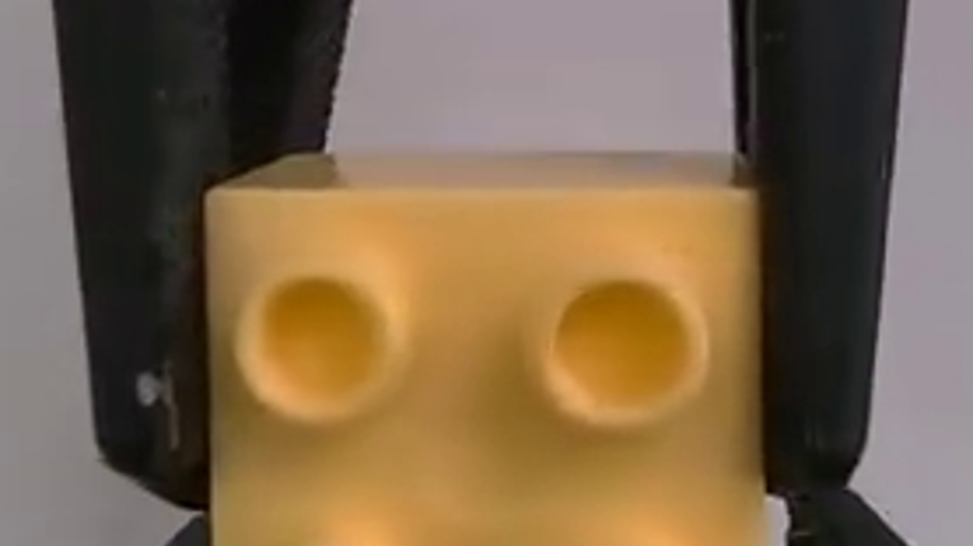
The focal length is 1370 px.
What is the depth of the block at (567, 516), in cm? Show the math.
True size ~ 3.1 cm
Endpoints: (211, 516), (768, 516)
Apparent size = 768 - 211 = 557 px
Distance from the camera = focal length * true size / apparent size = 1370 * 3.1 / 557 = 7.6 cm
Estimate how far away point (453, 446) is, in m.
0.075
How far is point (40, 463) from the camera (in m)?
0.225
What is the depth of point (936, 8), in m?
0.382
